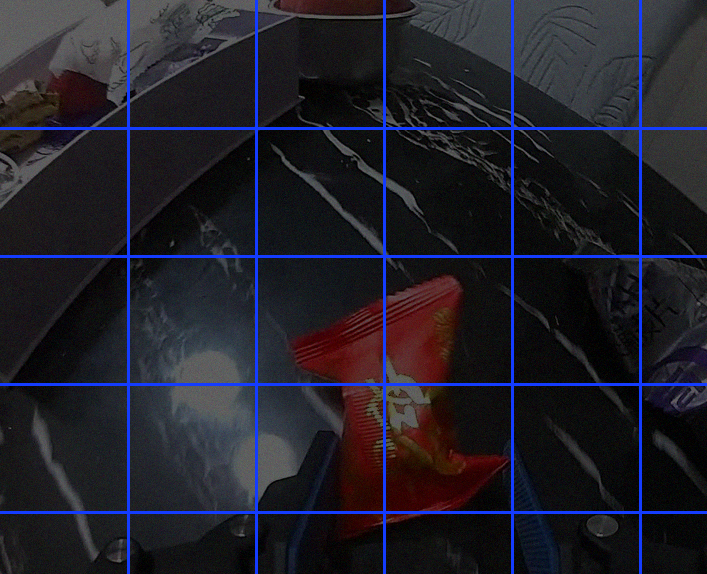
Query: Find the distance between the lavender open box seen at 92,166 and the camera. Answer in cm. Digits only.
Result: 14.2
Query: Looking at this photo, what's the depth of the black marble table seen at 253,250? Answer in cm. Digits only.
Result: 17.3
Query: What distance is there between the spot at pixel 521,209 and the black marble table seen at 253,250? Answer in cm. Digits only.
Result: 12.5
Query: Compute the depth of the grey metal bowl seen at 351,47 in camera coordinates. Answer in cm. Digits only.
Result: 22.3
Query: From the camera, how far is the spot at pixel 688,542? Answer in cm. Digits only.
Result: 9.8
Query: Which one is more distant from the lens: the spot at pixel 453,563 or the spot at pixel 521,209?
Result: spot at pixel 521,209
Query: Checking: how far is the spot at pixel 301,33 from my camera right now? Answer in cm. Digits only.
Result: 21.5
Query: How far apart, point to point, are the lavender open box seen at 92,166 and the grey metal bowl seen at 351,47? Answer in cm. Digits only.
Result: 15.6
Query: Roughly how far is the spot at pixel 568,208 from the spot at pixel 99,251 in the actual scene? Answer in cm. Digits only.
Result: 22.3
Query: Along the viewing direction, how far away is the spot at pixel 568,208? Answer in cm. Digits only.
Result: 19.8
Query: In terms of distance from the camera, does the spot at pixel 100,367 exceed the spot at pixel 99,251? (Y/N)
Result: N
